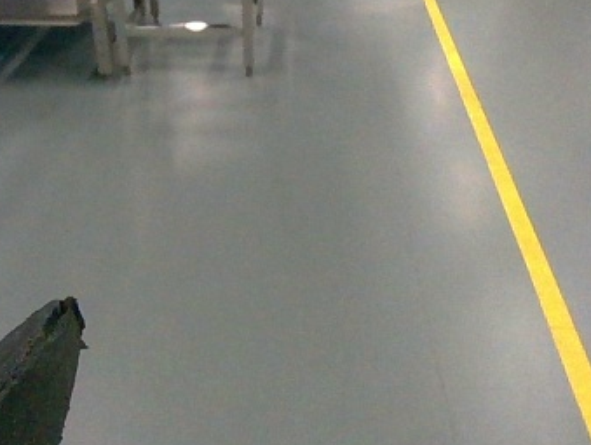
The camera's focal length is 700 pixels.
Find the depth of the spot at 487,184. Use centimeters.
198.2 cm
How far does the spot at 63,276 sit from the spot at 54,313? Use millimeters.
1643 mm
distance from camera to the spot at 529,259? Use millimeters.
1712 mm
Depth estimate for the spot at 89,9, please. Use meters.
2.387 m
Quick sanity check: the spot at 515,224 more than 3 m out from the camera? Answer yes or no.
no
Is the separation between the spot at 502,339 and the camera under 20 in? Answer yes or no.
no
